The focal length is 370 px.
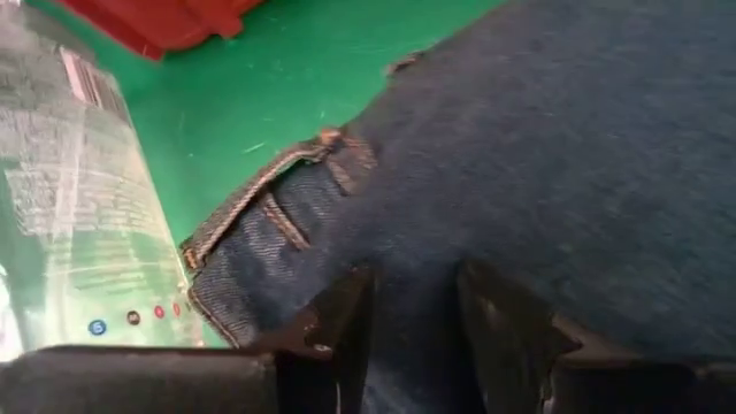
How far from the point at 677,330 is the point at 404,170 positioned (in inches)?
3.44

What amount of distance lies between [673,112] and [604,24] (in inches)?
1.39

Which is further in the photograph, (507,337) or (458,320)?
(458,320)

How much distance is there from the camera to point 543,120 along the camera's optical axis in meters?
0.117

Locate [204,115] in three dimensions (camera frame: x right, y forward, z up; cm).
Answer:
(-6.9, 15.4, 4.0)

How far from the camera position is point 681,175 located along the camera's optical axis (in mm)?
107

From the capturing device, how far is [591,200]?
11.0 cm

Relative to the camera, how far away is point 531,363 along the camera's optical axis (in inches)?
2.44

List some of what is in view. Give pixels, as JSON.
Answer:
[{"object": "clear plastic bottle", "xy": [69, 207]}]

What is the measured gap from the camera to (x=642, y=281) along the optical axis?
0.104 meters

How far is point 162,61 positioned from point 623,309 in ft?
0.637

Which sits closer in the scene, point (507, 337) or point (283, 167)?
point (507, 337)

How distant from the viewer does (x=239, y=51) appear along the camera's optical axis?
0.156 meters

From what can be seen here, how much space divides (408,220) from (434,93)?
0.149 ft

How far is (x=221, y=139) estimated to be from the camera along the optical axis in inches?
5.96

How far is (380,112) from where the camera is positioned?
0.130 m

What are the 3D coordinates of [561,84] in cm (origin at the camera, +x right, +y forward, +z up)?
(6.1, 11.8, 4.0)
